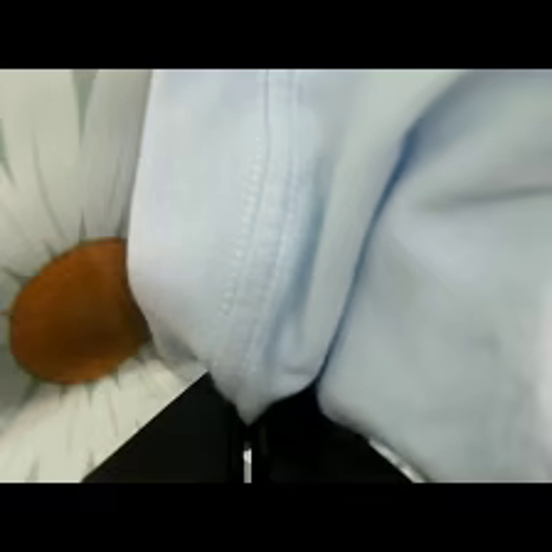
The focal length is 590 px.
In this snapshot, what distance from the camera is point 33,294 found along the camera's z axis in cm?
12.1
